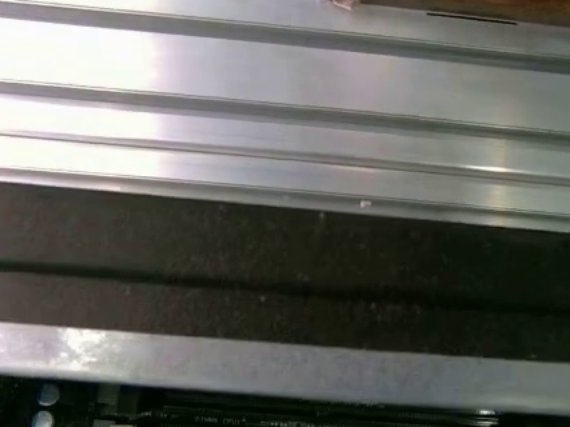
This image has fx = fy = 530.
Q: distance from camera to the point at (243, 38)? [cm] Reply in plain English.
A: The camera is 25.9 cm from the point at (243, 38).
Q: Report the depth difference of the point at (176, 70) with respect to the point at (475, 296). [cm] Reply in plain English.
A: It's 20.5 cm farther away.
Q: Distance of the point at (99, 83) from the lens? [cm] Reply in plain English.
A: I'd estimate 25.4 cm.
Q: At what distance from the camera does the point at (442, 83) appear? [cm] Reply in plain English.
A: Roughly 25.3 cm.
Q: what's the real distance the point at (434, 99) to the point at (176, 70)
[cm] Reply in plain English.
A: Around 12.2 cm.
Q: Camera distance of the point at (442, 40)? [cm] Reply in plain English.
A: Depth: 25.6 cm.
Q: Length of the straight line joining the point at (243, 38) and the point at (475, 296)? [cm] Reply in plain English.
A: The distance is about 23.1 cm.
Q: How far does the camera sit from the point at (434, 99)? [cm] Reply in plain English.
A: Looks like 25.1 cm.
